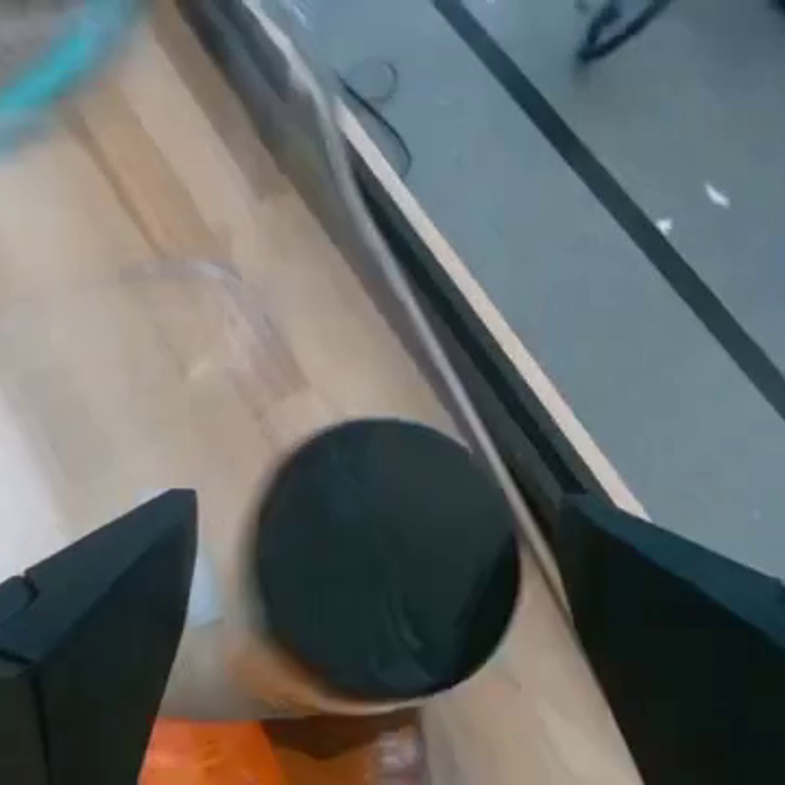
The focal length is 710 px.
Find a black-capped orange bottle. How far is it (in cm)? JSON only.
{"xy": [382, 572], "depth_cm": 10.8}
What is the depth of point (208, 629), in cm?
20.7
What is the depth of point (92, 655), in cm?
7.0
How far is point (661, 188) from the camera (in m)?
1.52
